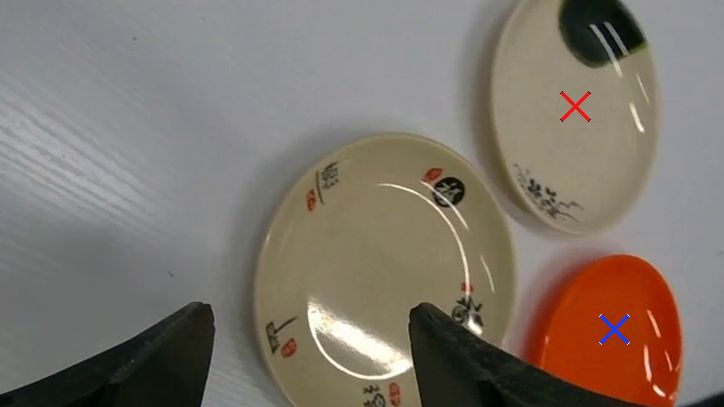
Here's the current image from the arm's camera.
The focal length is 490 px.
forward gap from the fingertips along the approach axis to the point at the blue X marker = 8.7 cm.
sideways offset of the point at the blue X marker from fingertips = Right by 19.8 cm.
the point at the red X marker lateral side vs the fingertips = Right.
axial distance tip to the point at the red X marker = 18.2 cm.
